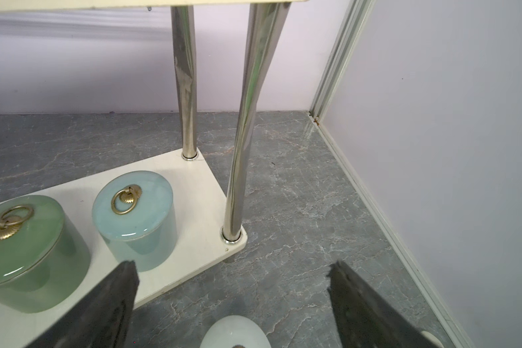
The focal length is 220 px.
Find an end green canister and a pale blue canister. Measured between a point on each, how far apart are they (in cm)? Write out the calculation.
End green canister: pixel (20, 257), depth ≈ 18.9 cm
Pale blue canister: pixel (134, 214), depth ≈ 22.2 cm
Difference across the image ≈ 8.6 cm
Depth difference = 22.2 − 18.9 = 3.3 cm
Distance = √(difference across the image² + depth difference²) = √(8.6² + 3.3²) = 9.2 cm
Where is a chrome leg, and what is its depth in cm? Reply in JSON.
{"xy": [267, 15], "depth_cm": 12.9}
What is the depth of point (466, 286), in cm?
33.6
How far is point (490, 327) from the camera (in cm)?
31.3
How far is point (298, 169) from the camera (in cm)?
51.8
